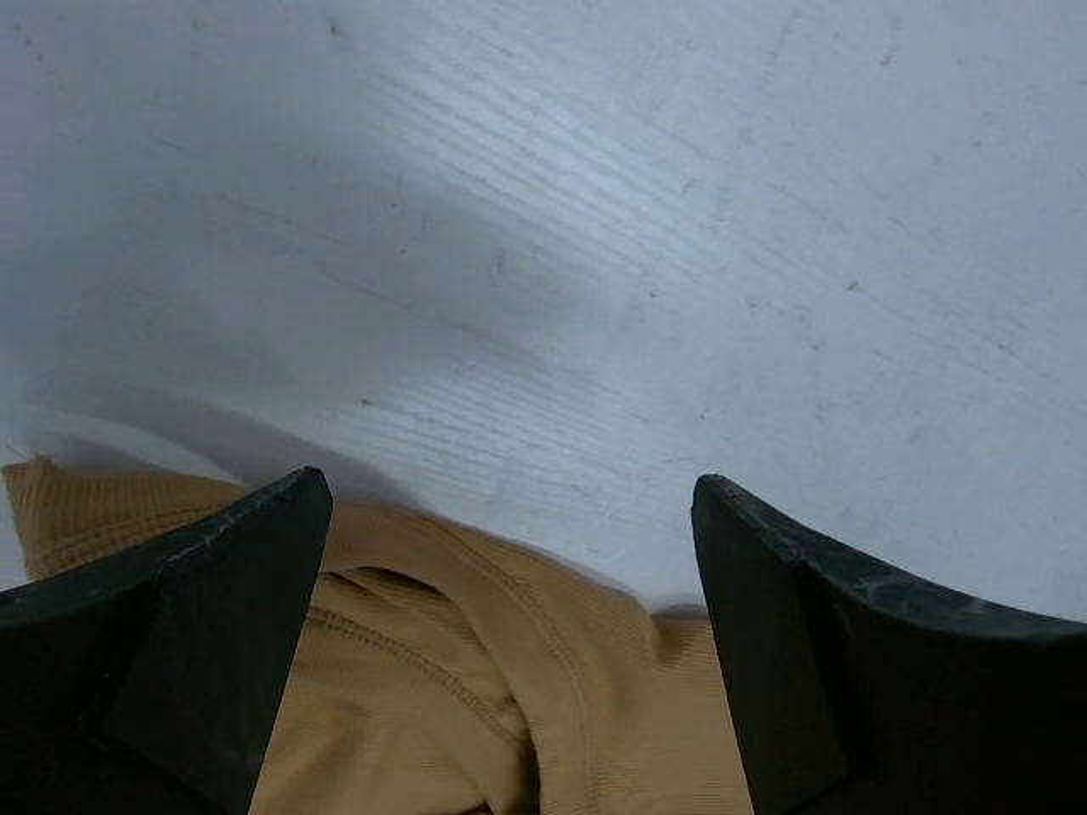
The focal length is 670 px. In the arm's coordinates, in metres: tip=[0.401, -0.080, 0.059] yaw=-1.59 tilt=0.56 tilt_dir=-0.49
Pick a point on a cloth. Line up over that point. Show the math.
Cloth: pixel (469, 678)
Spot straight below the gripper: (468, 413)
Error right in the picture ≈ -0.004 m
Error up in the picture ≈ -0.095 m
Picture right, in the arm's axes = (cos(yaw), sin(yaw)) = (cos(-1.59), sin(-1.59)) = (-0.019, -1.000)
Picture up, in the arm's axes = (-sin(yaw), cos(yaw)) = (1.000, -0.019)
Move = error right · picture right + error up · picture up = -0.004 · (-0.019, -1.000) + (-0.095) · (1.000, -0.019) = (-0.095, 0.006) m
Goal = tip + move = (0.401, -0.080) + (-0.095, 0.006) = (0.306, -0.074) m
Length of the move = √((-0.095)² + 0.006²) = 0.095 m
Lined up before the move (within 0.02 m)? 0.095 ≥ 0.02, so no
